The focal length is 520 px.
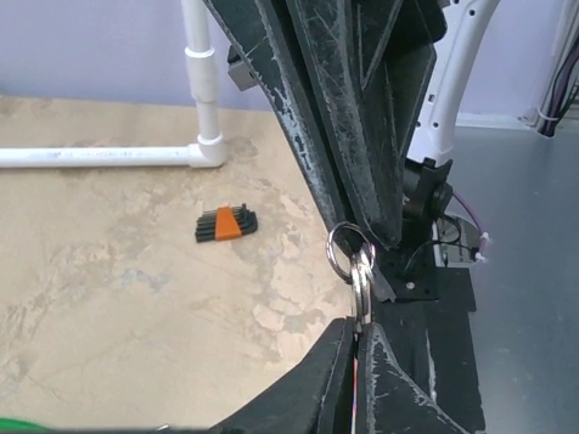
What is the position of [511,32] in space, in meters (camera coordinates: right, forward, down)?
(0.332, 0.753, -0.279)

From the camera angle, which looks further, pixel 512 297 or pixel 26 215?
pixel 26 215

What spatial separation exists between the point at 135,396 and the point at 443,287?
1.155 ft

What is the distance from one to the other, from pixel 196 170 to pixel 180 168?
0.076 feet

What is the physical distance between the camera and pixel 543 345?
542 mm

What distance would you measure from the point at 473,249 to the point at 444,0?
0.520 m

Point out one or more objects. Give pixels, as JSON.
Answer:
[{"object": "small silver metal key", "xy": [357, 286]}]

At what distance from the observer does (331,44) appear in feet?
0.391

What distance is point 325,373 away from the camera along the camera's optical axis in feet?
0.327

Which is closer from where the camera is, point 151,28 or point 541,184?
point 541,184

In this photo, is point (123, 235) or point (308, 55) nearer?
point (308, 55)

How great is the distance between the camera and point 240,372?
1.800 feet

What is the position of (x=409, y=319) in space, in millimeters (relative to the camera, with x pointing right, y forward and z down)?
(136, 575, 116)

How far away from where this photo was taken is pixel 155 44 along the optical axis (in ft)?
2.749

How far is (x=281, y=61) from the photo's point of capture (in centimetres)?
12.4

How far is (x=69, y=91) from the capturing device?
91.2 centimetres

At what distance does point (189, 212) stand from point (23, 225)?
0.638ft

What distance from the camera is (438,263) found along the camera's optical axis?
2.066 ft
